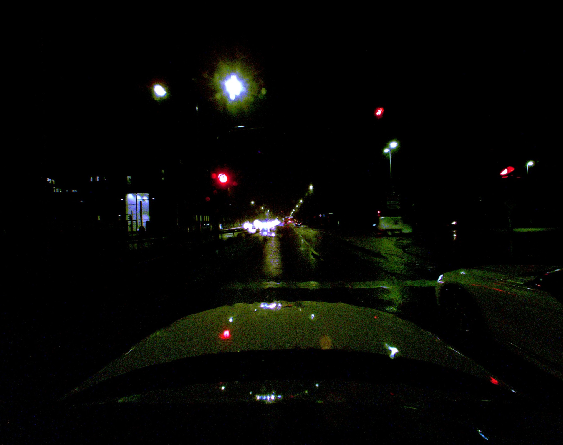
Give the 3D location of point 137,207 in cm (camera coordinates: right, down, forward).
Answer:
(-1992, -184, 2832)

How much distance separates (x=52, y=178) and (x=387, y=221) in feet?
67.9

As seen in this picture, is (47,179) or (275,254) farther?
(275,254)

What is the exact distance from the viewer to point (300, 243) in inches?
589

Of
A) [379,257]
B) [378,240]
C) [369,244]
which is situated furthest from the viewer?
[378,240]

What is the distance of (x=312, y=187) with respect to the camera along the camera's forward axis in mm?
58731

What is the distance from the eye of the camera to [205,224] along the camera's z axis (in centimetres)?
6174

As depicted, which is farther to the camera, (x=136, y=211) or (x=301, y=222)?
(x=301, y=222)

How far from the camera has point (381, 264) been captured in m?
7.39

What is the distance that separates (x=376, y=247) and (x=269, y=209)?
31724mm

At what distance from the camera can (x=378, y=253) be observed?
966cm

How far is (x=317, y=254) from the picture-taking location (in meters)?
9.72

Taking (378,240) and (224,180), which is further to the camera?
(378,240)

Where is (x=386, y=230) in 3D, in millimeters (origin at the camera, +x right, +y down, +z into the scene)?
(9322, 817, 19505)

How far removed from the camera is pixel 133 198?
27924 millimetres

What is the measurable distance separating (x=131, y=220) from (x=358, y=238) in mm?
27599

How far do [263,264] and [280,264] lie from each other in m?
0.66

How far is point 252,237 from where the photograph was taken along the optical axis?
642 inches

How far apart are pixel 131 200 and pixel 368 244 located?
2972 centimetres

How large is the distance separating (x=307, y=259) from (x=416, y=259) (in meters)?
4.20

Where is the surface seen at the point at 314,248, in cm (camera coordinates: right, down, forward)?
(163, 151, 1198)

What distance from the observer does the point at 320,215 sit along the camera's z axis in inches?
2082

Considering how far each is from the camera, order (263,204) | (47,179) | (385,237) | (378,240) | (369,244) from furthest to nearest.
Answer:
(263,204), (385,237), (378,240), (369,244), (47,179)
